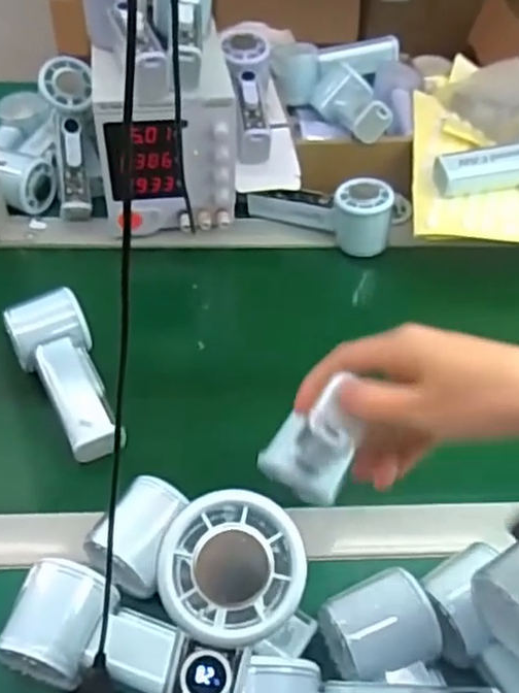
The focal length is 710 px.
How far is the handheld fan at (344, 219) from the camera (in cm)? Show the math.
Edge pixels: (247, 210), (393, 210)
Actual size ~ 14.7 cm
Size in pixels = 393 - 247 = 146 px
Distance = focal length * actual size / size in pixels = 710 * 14.7 / 146 = 71.5 cm
